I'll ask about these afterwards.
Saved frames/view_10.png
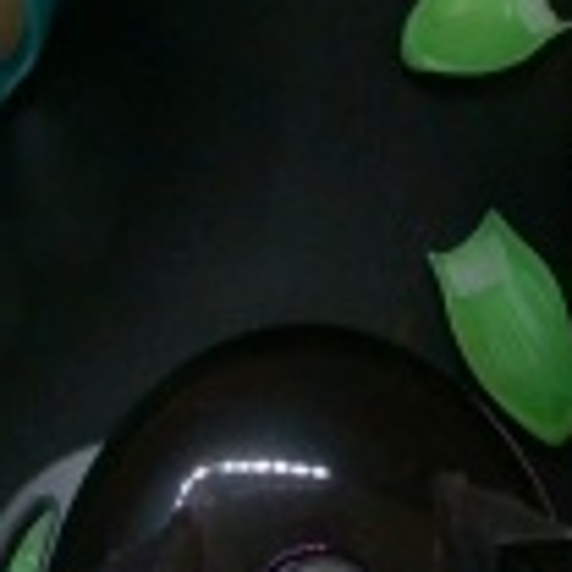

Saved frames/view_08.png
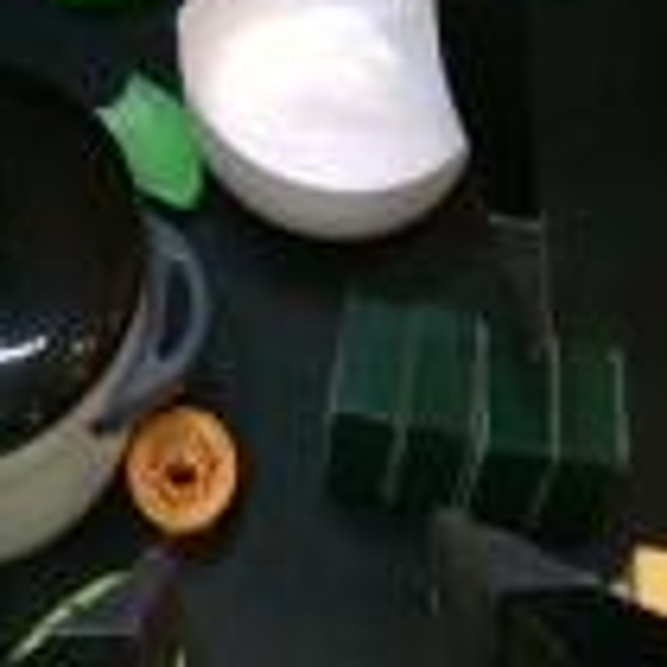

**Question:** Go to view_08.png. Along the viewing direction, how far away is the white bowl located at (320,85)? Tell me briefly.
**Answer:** Depth: 41.1 cm.

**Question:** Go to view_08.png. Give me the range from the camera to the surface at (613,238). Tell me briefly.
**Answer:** About 39.3 cm.

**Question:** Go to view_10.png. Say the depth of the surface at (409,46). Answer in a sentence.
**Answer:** It's about 29.0 cm away.

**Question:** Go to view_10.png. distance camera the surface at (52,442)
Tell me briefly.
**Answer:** Approximately 24.6 cm.

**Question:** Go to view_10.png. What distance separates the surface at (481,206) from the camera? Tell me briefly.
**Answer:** Depth: 27.6 cm.

